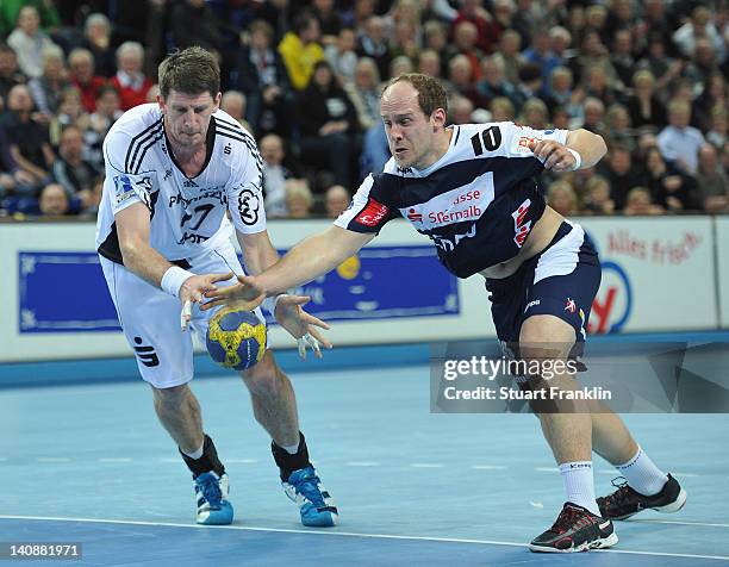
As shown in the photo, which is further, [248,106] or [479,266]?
[248,106]

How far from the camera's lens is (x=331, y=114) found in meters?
19.0

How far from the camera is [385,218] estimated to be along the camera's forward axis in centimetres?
742

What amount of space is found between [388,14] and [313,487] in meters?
14.6

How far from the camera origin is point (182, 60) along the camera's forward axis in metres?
7.17

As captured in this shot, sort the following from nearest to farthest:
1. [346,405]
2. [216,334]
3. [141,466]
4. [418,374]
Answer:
[216,334], [141,466], [346,405], [418,374]

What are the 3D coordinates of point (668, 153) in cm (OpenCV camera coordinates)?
(446, -191, 2095)

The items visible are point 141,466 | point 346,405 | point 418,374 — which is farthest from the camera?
point 418,374

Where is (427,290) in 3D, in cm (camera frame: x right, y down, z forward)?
(75, 8, 1714)

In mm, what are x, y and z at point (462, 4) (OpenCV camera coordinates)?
(1525, -4335, 22172)

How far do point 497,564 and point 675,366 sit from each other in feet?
33.0

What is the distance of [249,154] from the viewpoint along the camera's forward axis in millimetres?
7723

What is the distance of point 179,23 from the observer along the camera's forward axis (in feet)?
60.5

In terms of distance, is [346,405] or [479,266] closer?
[479,266]

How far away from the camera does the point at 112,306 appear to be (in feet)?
50.5

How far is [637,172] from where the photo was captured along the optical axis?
20.3 meters

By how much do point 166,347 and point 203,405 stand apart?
5663 mm

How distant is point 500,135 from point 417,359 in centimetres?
1027

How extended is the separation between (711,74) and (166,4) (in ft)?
31.7

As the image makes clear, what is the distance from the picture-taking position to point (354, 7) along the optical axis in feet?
69.3

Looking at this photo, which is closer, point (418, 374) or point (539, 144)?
point (539, 144)

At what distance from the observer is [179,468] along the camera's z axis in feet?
32.0

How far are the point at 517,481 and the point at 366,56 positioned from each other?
12118 millimetres
